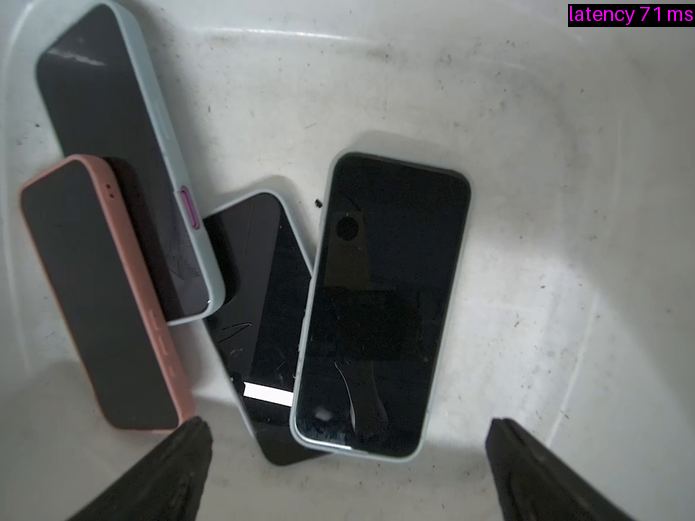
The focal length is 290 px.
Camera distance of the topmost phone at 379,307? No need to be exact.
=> 151 mm
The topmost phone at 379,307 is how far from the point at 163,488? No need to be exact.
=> 106 mm
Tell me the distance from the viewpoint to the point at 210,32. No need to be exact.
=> 151 mm
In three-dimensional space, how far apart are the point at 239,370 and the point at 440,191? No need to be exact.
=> 146 mm
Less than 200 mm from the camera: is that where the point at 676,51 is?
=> yes
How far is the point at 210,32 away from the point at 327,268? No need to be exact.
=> 128 mm
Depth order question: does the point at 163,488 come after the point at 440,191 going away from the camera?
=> no
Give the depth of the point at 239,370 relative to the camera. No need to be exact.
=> 173 mm
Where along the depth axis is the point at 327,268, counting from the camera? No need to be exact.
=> 150 mm
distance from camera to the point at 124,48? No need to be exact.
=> 137 mm
